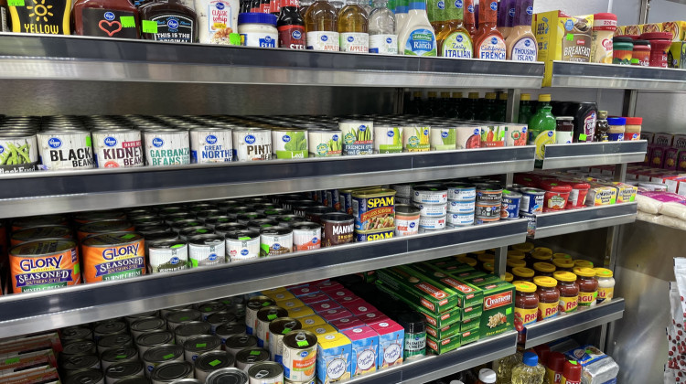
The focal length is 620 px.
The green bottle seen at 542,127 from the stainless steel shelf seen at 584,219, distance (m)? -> 0.407 m
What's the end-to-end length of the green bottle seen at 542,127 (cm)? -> Roughly 24.4 cm.
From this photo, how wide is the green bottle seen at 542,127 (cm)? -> I'd estimate 9.4 cm.
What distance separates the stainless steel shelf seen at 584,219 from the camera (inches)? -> Maybe 92.5 in.
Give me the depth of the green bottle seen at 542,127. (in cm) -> It's about 224.1 cm away.
